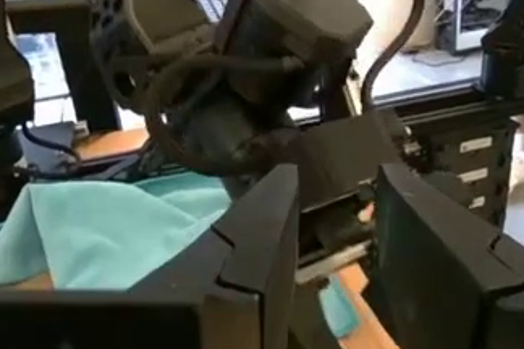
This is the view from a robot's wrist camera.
The gripper should point straight at the towel @ (91, 231). How far must it move in each in-plane direction? Use centimetres. Return JSON. Use signs: + is right and down.
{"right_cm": -18.6, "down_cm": 20.7}

i need the depth for the towel @ (91, 231)
Use centimetres. Return JSON.
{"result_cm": 45.2}

